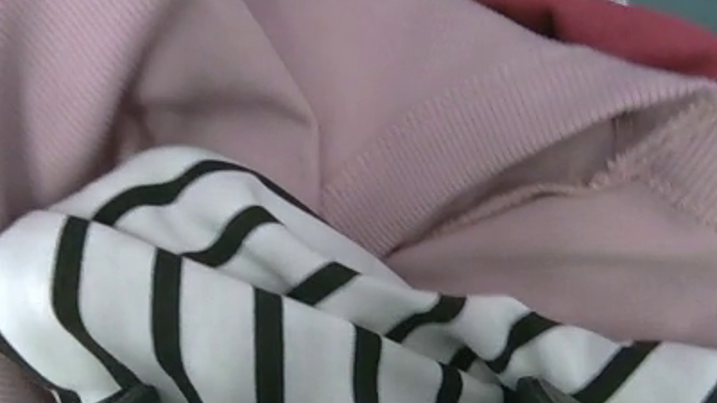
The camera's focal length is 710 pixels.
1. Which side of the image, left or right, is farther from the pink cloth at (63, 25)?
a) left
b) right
b
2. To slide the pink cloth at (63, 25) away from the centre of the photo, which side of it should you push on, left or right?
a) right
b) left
a
